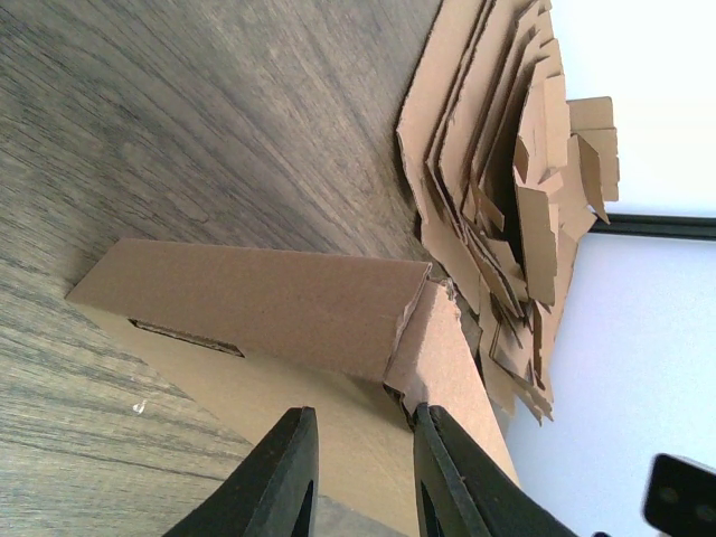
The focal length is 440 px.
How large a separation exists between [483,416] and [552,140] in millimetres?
558

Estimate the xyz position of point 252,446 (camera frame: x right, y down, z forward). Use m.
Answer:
(-0.060, 0.095, 0.239)

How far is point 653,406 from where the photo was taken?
2.200 ft

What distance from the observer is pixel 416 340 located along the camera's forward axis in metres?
0.089

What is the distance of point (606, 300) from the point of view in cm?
77.5

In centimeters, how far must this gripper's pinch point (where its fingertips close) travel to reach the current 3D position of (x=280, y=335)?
2.8

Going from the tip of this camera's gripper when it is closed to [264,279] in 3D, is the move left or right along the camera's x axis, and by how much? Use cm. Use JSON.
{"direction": "left", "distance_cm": 2.6}

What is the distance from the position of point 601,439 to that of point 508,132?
20.29 inches

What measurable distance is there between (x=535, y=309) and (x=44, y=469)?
1.460ft

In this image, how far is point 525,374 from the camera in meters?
0.667

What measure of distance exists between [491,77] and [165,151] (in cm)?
36.0

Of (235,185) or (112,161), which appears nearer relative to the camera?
(112,161)

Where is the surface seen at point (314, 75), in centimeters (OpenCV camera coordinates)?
(-2.7, -11.1, 24.5)

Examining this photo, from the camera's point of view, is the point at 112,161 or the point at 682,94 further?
the point at 682,94

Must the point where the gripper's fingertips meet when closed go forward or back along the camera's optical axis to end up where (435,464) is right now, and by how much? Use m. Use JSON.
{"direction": "back", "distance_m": 0.026}

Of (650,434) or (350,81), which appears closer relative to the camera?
(350,81)

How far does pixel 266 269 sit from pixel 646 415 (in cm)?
75.4

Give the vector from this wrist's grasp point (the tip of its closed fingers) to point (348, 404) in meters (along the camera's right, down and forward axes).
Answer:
(-0.004, -0.004, 0.005)

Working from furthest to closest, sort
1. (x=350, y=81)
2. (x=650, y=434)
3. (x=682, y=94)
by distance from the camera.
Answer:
1. (x=650, y=434)
2. (x=682, y=94)
3. (x=350, y=81)

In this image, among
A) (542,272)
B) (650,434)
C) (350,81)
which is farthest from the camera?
(650,434)

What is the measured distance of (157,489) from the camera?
19.3 cm

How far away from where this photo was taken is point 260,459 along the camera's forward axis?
0.068 meters

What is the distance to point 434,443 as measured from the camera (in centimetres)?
7.4

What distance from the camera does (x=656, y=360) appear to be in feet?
2.290

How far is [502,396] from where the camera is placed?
567 millimetres

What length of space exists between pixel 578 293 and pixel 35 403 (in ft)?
2.720

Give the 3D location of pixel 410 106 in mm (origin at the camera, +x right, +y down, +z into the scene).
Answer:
(35, -123, 326)
